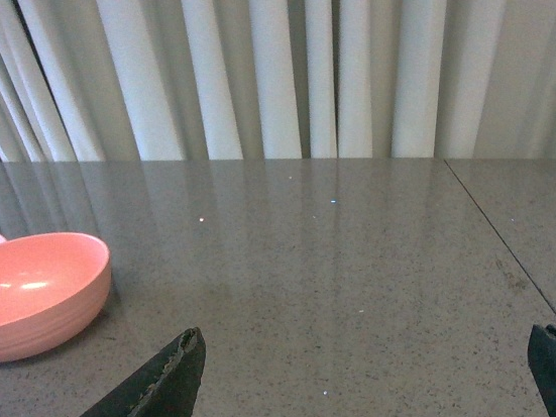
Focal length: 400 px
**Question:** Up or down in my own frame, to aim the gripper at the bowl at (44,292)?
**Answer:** Down

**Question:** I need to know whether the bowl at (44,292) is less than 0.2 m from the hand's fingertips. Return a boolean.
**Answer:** False

